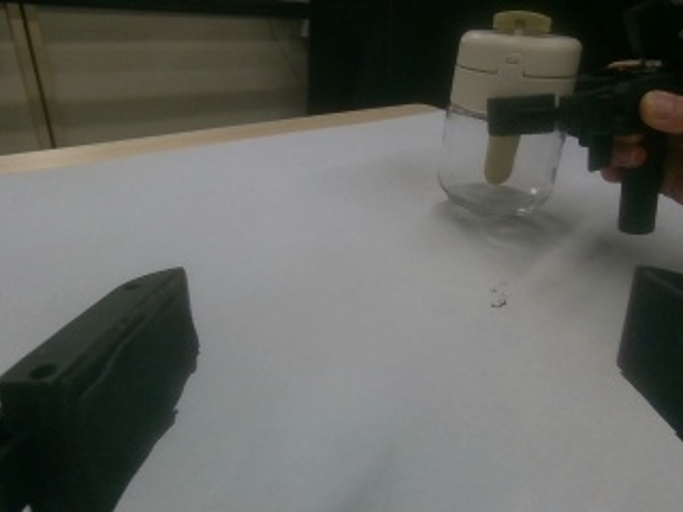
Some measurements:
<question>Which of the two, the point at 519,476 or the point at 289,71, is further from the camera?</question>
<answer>The point at 289,71 is more distant.</answer>
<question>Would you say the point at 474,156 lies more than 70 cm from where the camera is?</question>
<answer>no</answer>
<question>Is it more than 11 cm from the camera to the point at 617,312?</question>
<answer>yes</answer>
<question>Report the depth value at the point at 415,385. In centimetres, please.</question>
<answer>20.7 cm, roughly.</answer>
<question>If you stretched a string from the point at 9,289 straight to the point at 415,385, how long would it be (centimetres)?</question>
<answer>Best guess: 20.7 cm.</answer>
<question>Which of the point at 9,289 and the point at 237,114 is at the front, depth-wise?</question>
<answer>It's the point at 9,289.</answer>
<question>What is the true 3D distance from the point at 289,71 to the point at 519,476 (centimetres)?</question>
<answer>My estimate is 184.2 cm.</answer>
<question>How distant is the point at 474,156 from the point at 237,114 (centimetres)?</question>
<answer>159.7 cm</answer>
